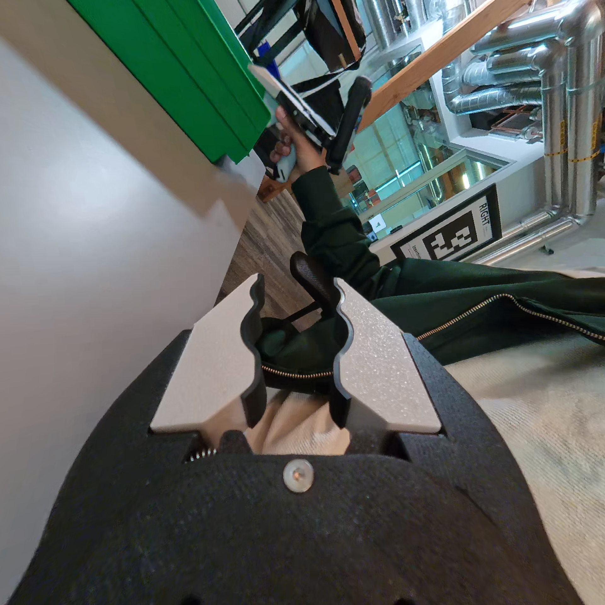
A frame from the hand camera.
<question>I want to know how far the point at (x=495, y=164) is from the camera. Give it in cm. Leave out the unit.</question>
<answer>295.7</answer>
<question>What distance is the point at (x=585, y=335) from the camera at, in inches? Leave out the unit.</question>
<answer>7.9</answer>
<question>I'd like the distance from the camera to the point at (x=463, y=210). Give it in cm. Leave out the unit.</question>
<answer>74.9</answer>
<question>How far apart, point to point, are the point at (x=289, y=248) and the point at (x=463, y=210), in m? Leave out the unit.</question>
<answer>2.305</answer>
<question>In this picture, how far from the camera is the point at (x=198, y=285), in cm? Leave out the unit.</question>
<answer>21.0</answer>
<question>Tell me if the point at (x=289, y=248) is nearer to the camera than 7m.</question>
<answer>Yes.</answer>
